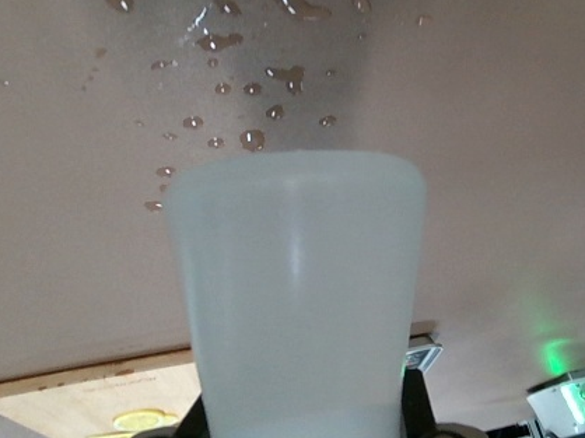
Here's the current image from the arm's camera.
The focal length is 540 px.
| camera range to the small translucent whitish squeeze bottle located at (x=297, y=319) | 4.6 in. |
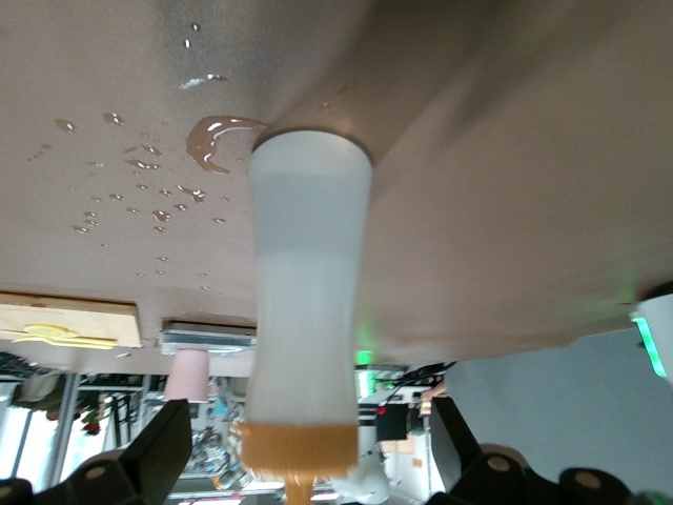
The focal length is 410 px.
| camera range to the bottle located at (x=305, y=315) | 7.5 in. |
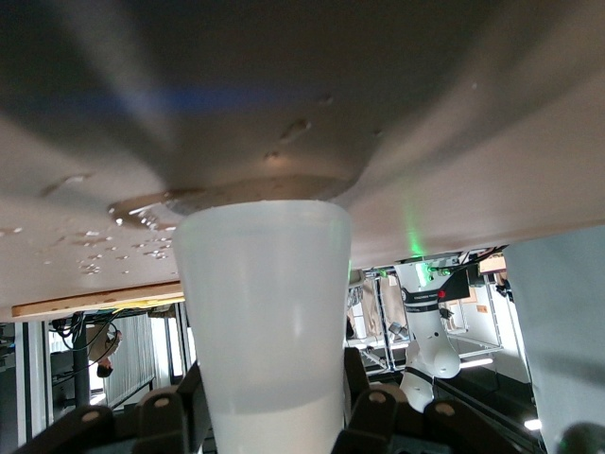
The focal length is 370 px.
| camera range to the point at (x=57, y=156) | 3.2 in. |
